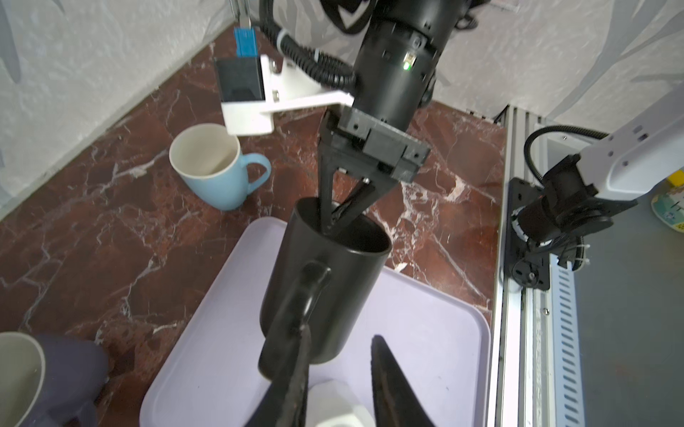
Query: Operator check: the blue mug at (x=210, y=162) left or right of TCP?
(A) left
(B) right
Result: A
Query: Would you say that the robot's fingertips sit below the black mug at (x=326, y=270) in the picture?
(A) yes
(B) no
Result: A
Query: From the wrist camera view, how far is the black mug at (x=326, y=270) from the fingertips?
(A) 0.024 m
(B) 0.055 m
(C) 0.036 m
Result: B
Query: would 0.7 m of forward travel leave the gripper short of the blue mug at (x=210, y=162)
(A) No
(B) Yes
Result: A
